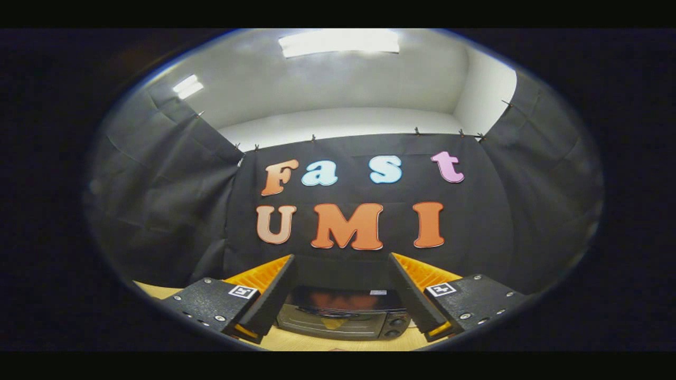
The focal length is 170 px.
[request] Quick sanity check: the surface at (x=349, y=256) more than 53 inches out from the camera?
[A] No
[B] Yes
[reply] [A]
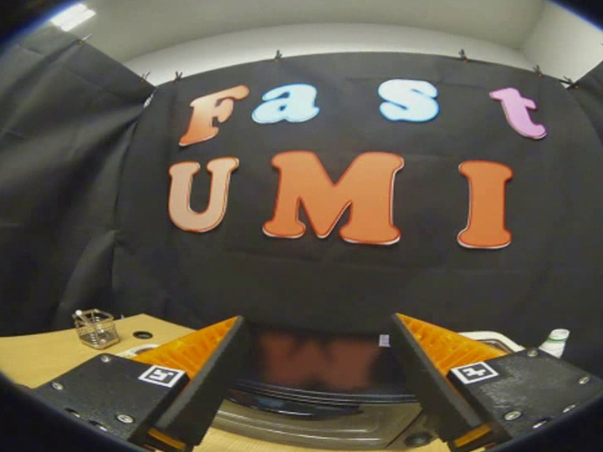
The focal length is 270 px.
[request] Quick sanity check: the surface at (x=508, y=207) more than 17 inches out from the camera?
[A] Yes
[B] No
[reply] [A]
